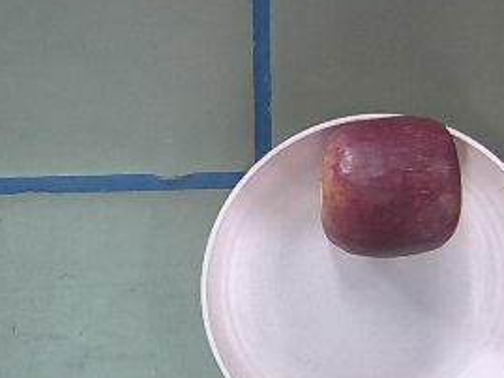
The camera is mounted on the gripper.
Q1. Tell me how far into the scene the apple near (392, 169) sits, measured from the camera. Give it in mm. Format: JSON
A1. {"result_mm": 434}

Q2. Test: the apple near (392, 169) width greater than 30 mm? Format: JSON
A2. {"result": true}

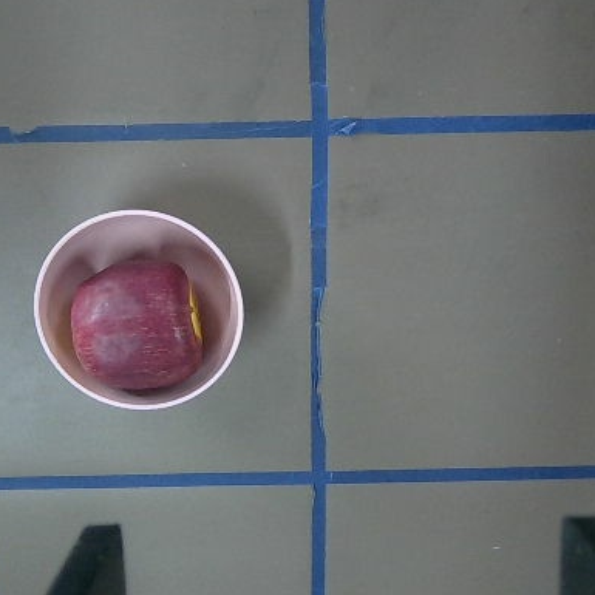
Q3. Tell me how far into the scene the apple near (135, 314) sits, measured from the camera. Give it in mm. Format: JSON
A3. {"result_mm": 393}

